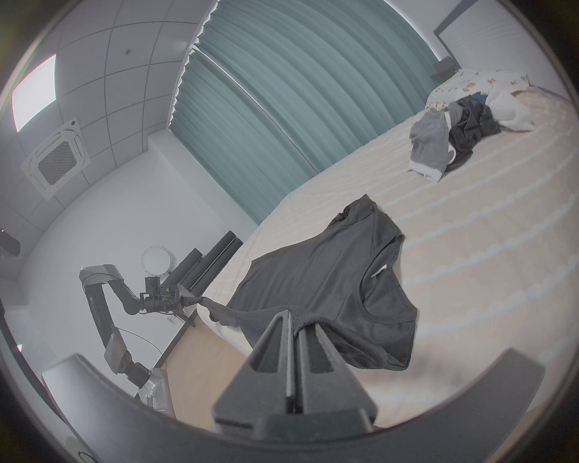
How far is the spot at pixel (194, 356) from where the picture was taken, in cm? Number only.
127
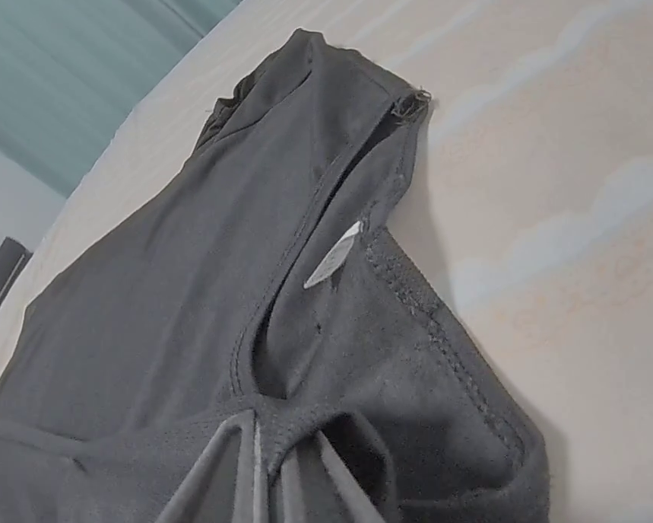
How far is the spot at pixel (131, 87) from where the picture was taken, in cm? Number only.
168
